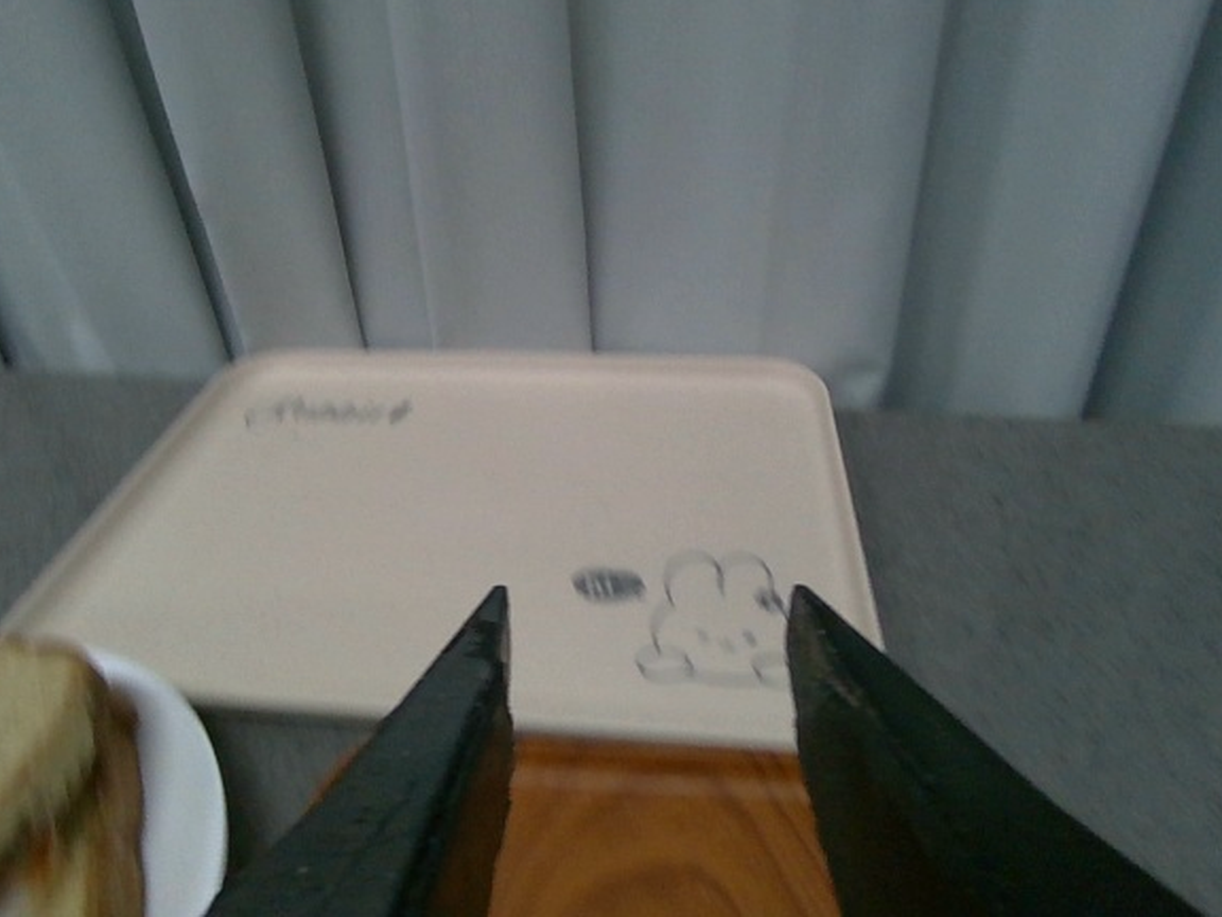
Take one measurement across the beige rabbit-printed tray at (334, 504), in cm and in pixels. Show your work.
Real span ~ 37.7 cm
Edges: (99, 512), (861, 559)
Apparent span = sqrt((861 - 99)**2 + (559 - 512)**2) = 763 px
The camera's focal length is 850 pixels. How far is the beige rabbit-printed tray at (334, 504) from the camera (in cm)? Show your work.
Depth = focal length * real span / apparent span = 850 * 37.7 / 763 = 42.0 cm
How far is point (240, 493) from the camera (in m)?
0.458
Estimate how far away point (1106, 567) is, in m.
0.378
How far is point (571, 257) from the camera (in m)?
0.483
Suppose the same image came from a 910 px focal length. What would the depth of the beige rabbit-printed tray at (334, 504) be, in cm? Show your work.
Depth = focal length * real span / apparent span = 910 * 37.7 / 763 = 45.0 cm
